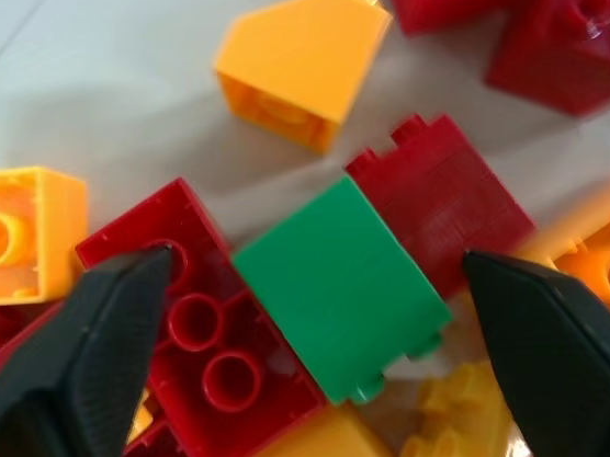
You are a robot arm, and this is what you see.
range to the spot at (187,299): 0.099 meters.
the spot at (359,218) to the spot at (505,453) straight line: 0.056 meters.
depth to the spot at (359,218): 0.092 meters.
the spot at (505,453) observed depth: 0.087 meters.
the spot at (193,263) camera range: 0.109 meters.
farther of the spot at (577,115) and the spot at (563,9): The spot at (577,115).
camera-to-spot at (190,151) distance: 0.124 meters.
